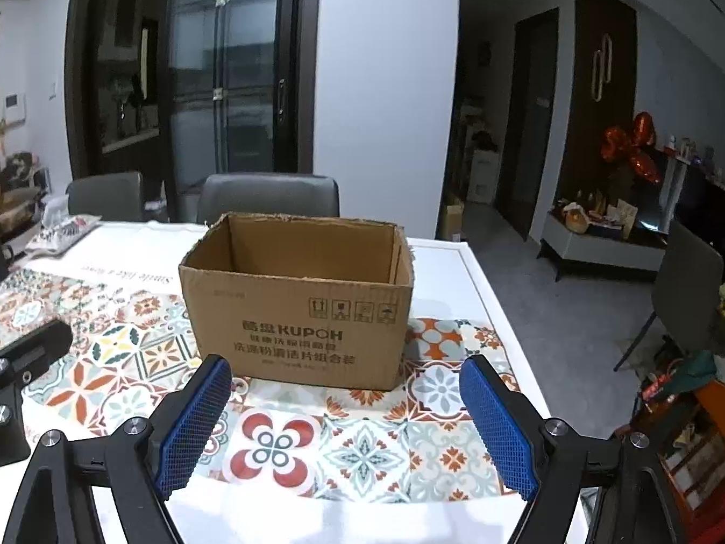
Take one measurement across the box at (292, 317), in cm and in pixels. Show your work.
Actual size ≈ 20.8 cm
Edges: (287, 382), (301, 215)
Apparent size = √((301 - 287)² + (382 - 215)²) = 168 px
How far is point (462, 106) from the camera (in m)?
3.475
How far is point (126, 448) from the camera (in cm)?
6.1
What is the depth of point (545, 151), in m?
2.264
